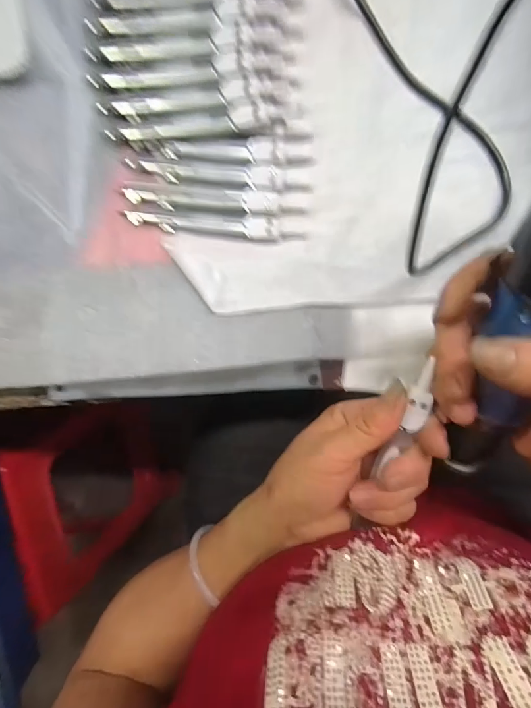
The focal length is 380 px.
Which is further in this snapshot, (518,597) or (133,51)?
(133,51)

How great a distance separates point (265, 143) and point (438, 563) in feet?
0.924

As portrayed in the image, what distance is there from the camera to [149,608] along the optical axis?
27.5 cm

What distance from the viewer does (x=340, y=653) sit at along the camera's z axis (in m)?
0.185

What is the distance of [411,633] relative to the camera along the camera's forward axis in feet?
0.660

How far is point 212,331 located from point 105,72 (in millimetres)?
185

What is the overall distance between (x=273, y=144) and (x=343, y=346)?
0.474 feet

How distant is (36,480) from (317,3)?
0.632 metres

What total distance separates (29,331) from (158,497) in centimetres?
67.5

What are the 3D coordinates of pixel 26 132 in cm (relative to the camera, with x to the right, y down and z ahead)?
(-16.7, -15.5, 26.5)

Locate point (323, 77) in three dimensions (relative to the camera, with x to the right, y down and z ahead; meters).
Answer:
(0.038, -0.180, 0.248)

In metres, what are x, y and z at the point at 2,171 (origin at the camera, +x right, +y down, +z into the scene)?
(-0.187, -0.130, 0.271)

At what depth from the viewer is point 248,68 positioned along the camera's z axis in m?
0.238

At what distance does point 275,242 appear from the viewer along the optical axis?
0.862 feet

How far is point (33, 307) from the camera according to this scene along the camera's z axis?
276mm

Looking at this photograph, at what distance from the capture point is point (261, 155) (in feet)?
0.832

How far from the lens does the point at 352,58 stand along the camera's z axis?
0.807 feet

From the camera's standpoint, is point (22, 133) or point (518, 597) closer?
point (518, 597)

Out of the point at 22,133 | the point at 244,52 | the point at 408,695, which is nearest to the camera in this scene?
the point at 408,695

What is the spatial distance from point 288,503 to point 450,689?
11.2 cm

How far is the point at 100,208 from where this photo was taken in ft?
0.883

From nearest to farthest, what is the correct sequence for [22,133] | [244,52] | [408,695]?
[408,695], [244,52], [22,133]
